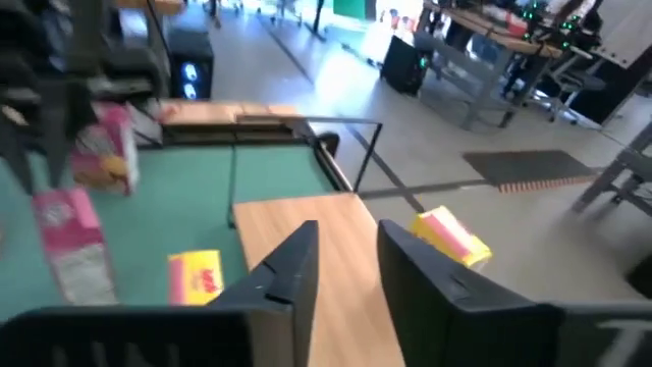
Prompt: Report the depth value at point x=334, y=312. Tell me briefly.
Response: Point x=334, y=312 sits 36.7 cm from the camera.

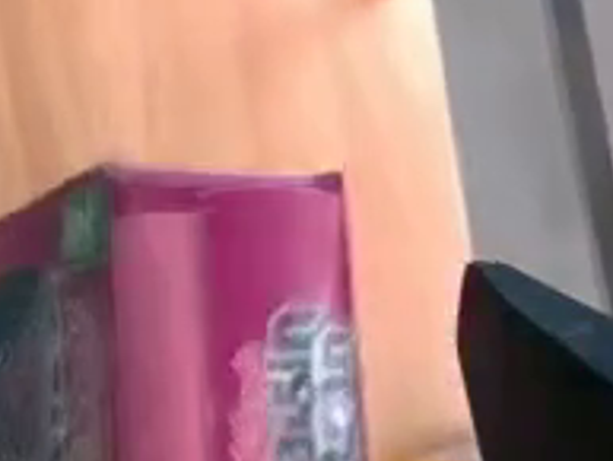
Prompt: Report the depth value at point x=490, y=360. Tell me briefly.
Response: Point x=490, y=360 sits 10.1 cm from the camera.

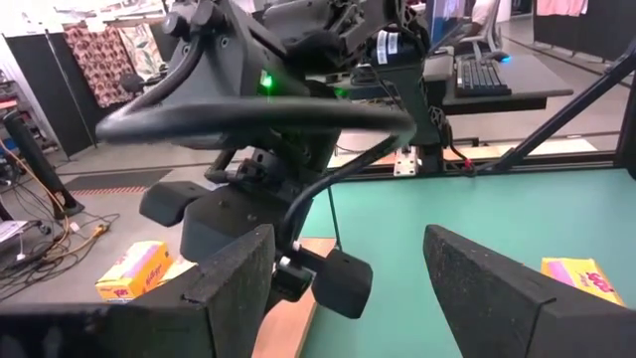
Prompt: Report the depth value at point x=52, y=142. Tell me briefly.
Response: Point x=52, y=142 sits 447.8 cm from the camera.

